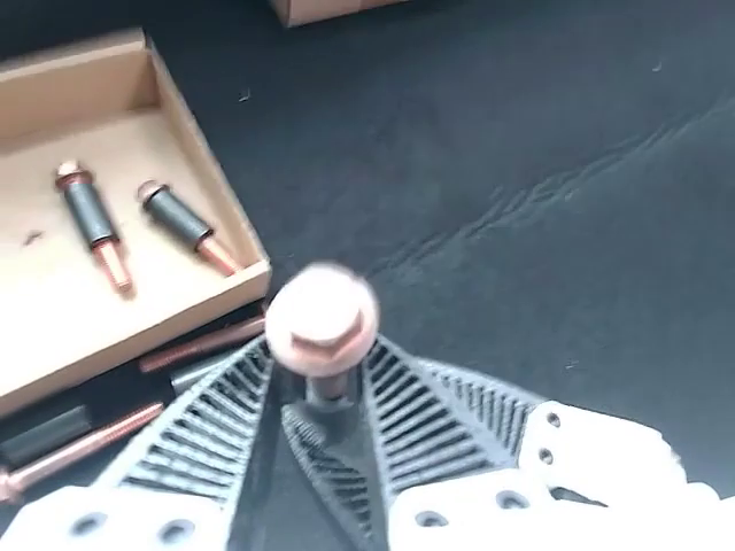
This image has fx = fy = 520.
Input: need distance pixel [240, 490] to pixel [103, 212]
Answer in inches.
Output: 7.9 in
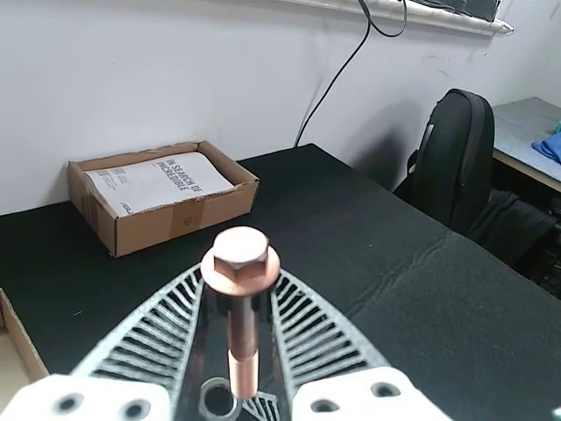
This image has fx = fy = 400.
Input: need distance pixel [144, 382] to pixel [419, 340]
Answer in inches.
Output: 16.7 in
